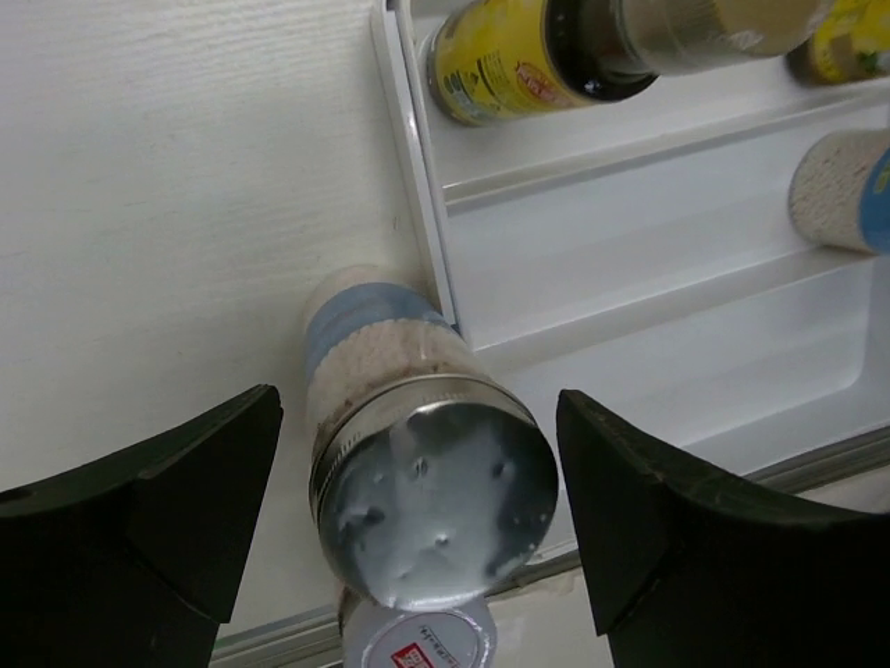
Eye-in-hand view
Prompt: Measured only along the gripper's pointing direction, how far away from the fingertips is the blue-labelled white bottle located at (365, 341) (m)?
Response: 0.017

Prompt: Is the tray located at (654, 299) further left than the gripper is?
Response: No

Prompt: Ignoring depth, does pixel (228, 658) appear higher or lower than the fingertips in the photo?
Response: Lower

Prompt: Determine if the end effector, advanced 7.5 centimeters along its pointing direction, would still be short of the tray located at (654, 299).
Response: Yes

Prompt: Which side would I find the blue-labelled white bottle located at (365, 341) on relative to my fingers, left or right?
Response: left

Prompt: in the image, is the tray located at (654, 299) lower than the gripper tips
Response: No

